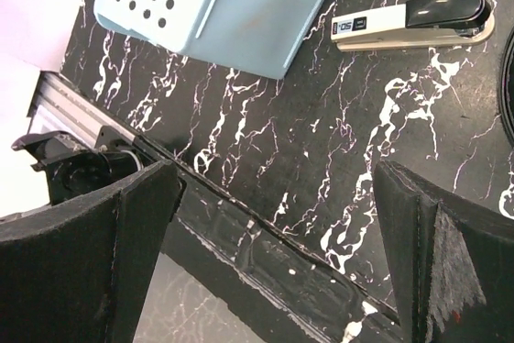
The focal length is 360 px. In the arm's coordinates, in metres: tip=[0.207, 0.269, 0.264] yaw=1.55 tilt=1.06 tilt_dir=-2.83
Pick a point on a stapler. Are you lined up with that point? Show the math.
Stapler: at (411, 19)
Going straight down, the gripper lands at: (403, 161)
Offset right in the picture ≈ 0.023 m
Offset up in the picture ≈ 0.125 m
Picture right, in the arm's axes = (cos(yaw), sin(yaw)) = (cos(1.55), sin(1.55)) = (0.021, 1.000)
Picture up, in the arm's axes = (-sin(yaw), cos(yaw)) = (-1.000, 0.021)
Move = offset right · picture right + offset up · picture up = 0.023 · (0.021, 1.000) + 0.125 · (-1.000, 0.021) = (-0.125, 0.026) m
Target = tip + move = (0.207, 0.269) + (-0.125, 0.026) = (0.082, 0.295) m
Distance to move = √((-0.125)² + 0.026²) = 0.128 m
Lined up (within 0.02 m)? 0.128 ≥ 0.02, so no
